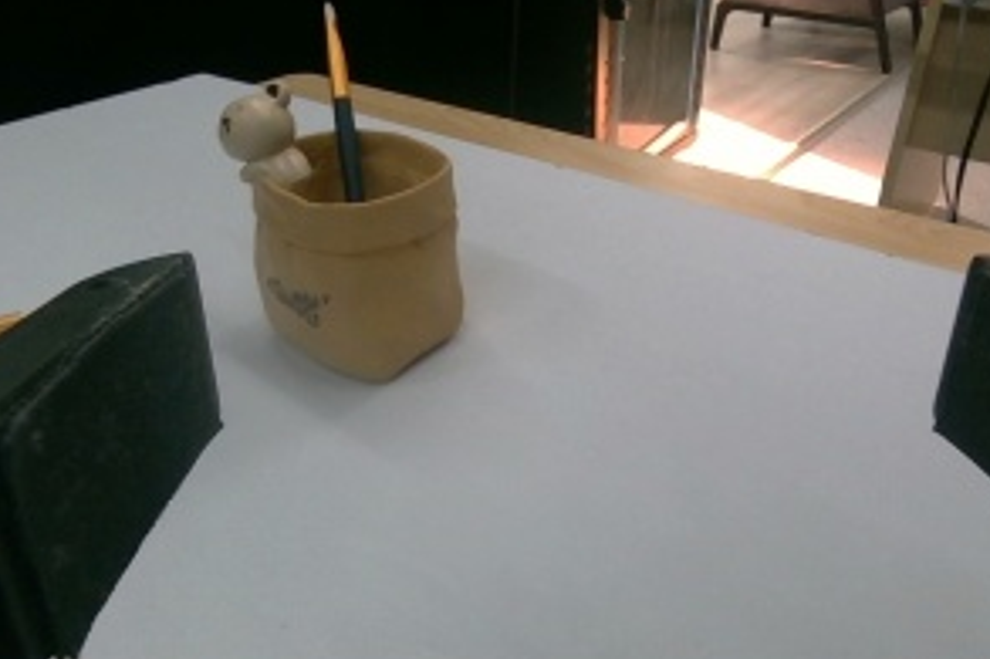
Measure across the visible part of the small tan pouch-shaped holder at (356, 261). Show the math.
Physical size ≈ 7.6 cm
Edge pixels: (255, 256), (454, 256)
Apparent size = 454 - 255 = 199 px
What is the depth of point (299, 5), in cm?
111.4
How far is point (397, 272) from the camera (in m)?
0.263
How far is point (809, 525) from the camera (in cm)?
22.4
